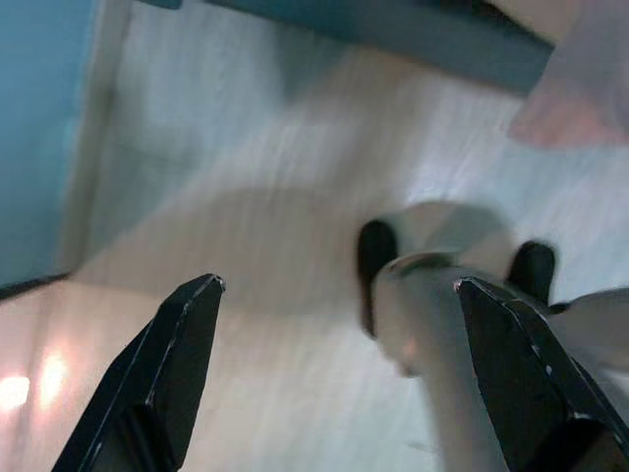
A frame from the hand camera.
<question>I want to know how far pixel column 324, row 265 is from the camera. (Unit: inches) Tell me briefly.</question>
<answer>The depth of pixel column 324, row 265 is 25.3 in.</answer>
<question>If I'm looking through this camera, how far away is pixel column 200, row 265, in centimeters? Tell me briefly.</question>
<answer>The depth of pixel column 200, row 265 is 66.2 cm.</answer>
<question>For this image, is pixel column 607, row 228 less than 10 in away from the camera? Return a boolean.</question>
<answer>False</answer>
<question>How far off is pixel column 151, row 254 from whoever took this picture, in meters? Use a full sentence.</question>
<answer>Looking through the camera, pixel column 151, row 254 is about 0.664 m away.</answer>
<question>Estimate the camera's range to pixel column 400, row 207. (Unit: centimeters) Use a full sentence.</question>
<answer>Pixel column 400, row 207 lies at roughly 62.8 cm from the camera.</answer>
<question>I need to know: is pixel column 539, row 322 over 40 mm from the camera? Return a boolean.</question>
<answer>True</answer>
